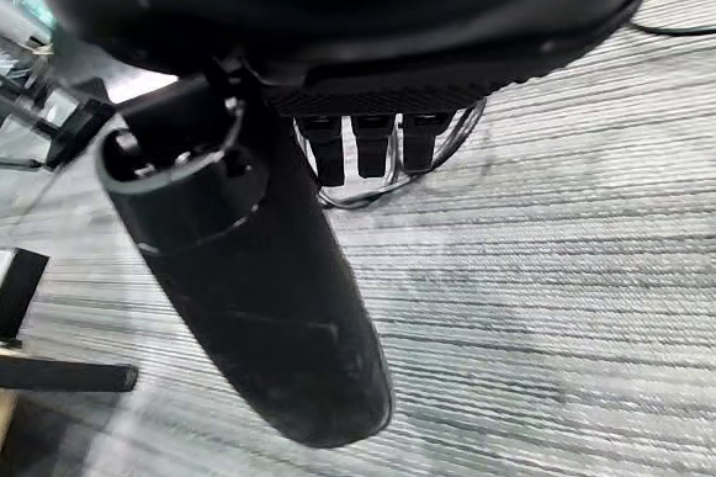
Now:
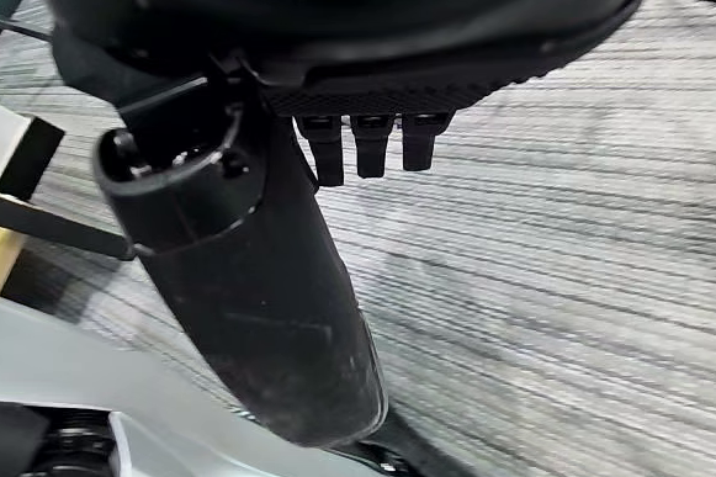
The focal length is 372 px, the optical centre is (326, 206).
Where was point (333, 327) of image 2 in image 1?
on the gripper
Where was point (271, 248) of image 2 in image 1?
on the gripper
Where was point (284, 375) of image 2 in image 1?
on the gripper
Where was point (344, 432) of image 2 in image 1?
on the gripper
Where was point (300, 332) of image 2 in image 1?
on the gripper
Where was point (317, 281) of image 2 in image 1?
on the gripper
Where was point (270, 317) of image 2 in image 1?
on the gripper
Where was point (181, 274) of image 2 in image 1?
on the gripper
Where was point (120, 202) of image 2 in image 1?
on the gripper
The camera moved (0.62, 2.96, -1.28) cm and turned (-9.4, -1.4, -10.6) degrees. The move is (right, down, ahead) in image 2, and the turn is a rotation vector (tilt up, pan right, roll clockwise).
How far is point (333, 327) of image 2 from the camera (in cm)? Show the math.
In image 1: it moves with the camera, so can't triangulate
Depth by eye ≈ 8.8 cm
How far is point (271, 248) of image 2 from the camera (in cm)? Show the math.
In image 1: it moves with the camera, so can't triangulate
Depth by eye ≈ 7.1 cm
